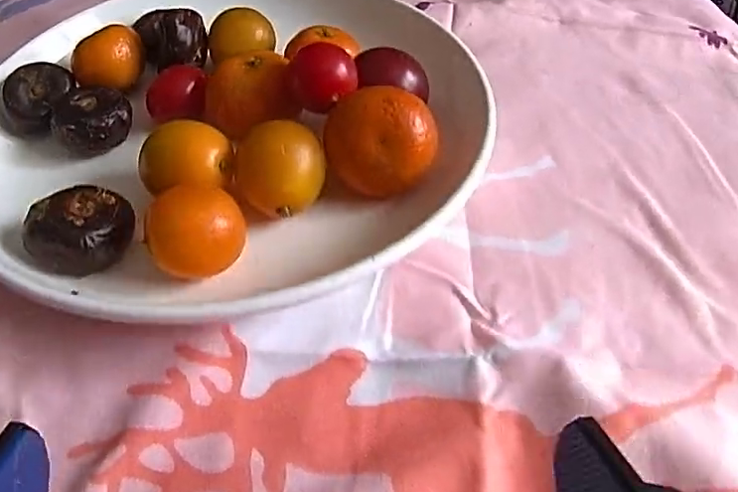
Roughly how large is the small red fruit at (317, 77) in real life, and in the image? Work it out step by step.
Actual span ≈ 2.9 cm
Edges: (295, 96), (348, 53)
Apparent span = √((348 - 295)² + (96 - 53)²) = 68 px
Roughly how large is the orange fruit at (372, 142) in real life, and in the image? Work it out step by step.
Actual span ≈ 4.5 cm
Edges: (326, 154), (436, 127)
Apparent span = √((436 - 326)² + (154 - 127)²) = 113 px
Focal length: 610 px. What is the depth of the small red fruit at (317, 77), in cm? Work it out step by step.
Depth = focal length · actual span / apparent span = 610 · 2.9 / 68 = 26.0 cm
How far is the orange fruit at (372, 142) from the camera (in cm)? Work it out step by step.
Depth = focal length · actual span / apparent span = 610 · 4.5 / 113 = 24.3 cm
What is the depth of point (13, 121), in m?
0.285
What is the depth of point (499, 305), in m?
0.222
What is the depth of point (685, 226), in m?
0.239
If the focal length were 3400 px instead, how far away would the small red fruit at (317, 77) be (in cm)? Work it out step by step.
Depth = focal length · actual span / apparent span = 3400 · 2.9 / 68 = 145.0 cm
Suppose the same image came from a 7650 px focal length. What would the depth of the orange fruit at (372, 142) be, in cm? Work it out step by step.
Depth = focal length · actual span / apparent span = 7650 · 4.5 / 113 = 304.6 cm
